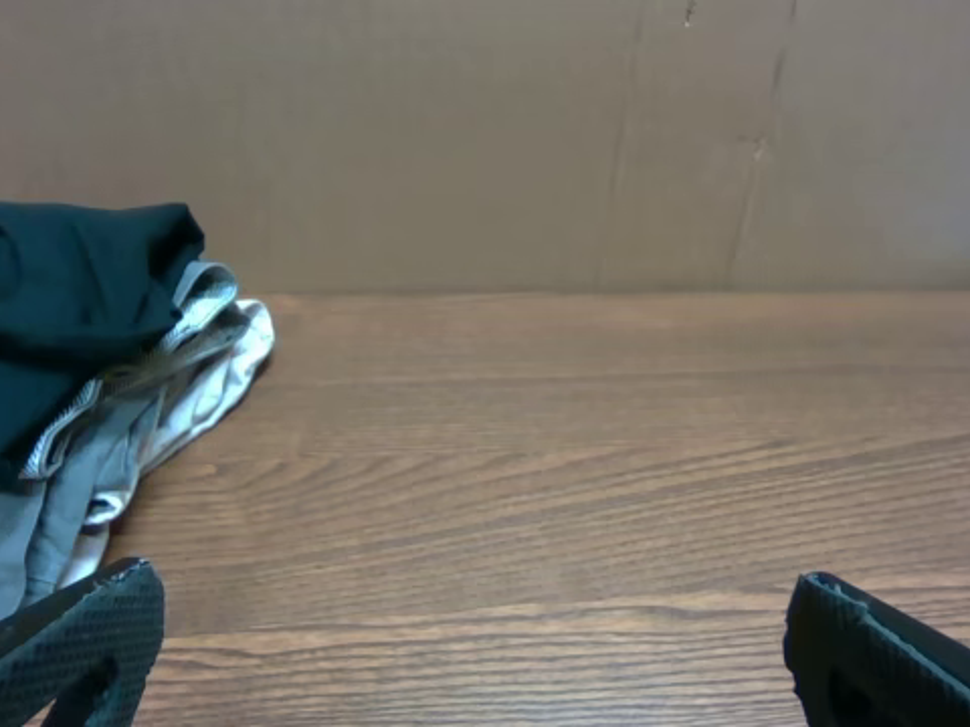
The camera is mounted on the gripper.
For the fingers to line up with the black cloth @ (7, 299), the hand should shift 8.0 in left.
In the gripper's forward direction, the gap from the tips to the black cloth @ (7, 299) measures 7.6 in.
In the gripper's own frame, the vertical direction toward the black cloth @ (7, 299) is down.
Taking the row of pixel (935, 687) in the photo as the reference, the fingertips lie above it.
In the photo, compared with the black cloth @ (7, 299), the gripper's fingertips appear lower.
